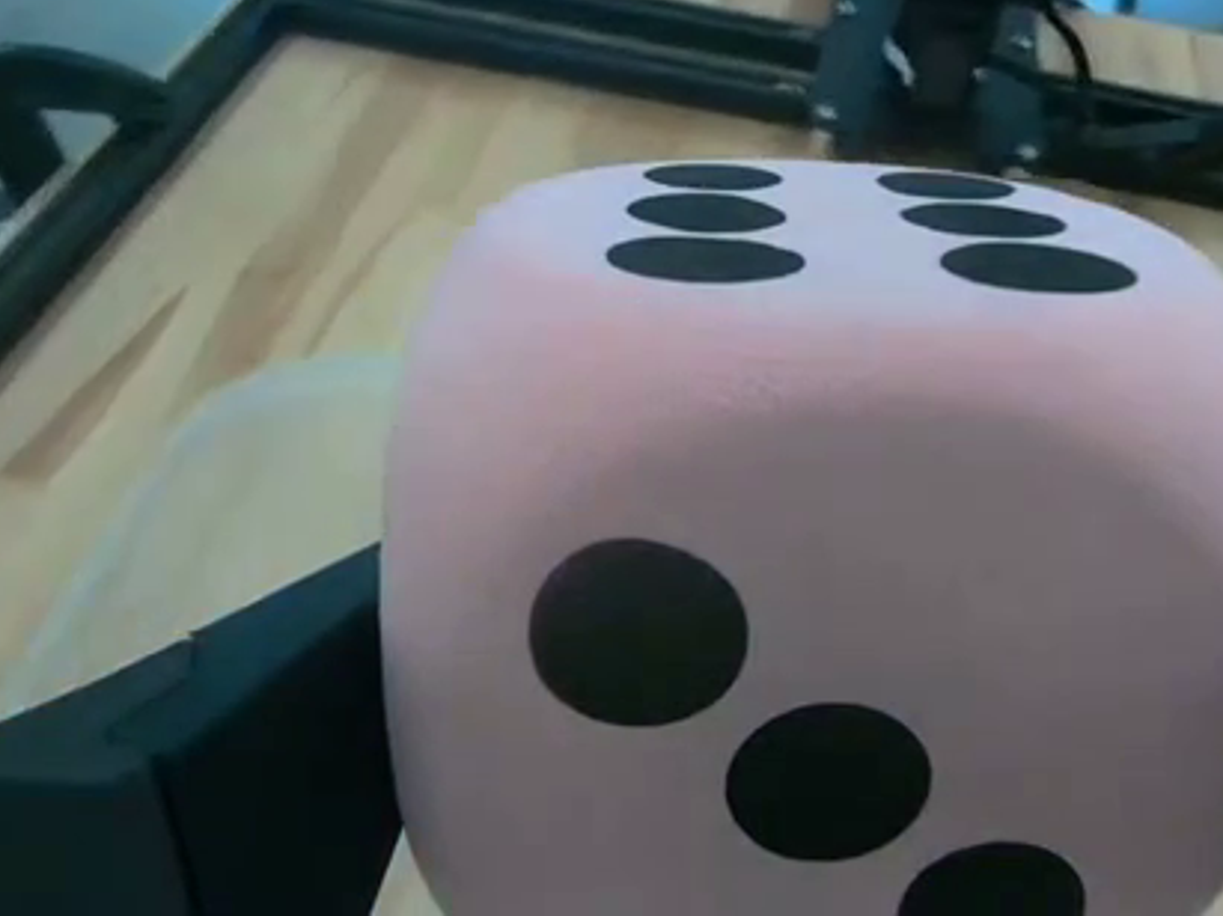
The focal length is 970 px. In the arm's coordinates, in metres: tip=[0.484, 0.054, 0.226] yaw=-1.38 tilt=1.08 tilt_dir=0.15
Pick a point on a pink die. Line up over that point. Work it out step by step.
Pink die: pixel (846, 560)
Where the gripper would land: (833, 557)
Error right in the picture ≈ -0.005 m
Error up in the picture ≈ -0.021 m
Picture right, in the arm's axes = (cos(yaw), sin(yaw)) = (cos(-1.38), sin(-1.38)) = (0.190, -0.982)
Picture up, in the arm's axes = (-sin(yaw), cos(yaw)) = (0.982, 0.190)
Move = error right × picture right + error up × picture up = -0.005 × (0.190, -0.982) + (-0.021) × (0.982, 0.190) = (-0.022, 0.001) m
Goal = tip + move = (0.484, 0.054) + (-0.022, 0.001) = (0.462, 0.055) m
Length of the move = √((-0.022)² + 0.001²) = 0.022 m
Lined up to begin with (within 0.02 m)? 0.022 ≥ 0.02, so no
